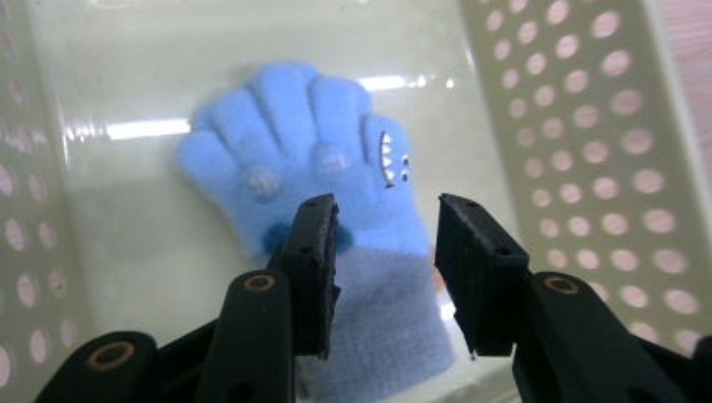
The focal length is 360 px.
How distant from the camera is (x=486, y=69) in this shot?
18.9 cm

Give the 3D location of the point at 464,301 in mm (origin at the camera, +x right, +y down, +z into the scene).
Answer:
(26, 24, 85)

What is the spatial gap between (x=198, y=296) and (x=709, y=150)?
0.343m

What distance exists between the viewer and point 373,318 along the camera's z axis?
0.428 feet

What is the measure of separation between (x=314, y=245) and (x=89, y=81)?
0.411 feet

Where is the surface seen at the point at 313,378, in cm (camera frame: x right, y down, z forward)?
(-1.4, 6.0, 12.1)

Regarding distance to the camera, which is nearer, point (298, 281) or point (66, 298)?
point (298, 281)

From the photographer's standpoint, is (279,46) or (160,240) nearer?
(160,240)

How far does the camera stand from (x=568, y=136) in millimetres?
156

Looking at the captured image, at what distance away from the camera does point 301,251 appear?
7.6 cm

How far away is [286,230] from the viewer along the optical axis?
0.129m

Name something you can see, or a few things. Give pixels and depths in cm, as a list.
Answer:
- paler grey-blue ribbed cuff (395, 324): 13.1 cm

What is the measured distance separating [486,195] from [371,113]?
0.074 meters

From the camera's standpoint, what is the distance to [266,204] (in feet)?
0.429

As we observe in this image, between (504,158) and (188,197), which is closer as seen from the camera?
(188,197)

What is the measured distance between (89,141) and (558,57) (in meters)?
0.191

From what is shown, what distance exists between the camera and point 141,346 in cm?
5.5

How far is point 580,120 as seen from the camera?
0.150m
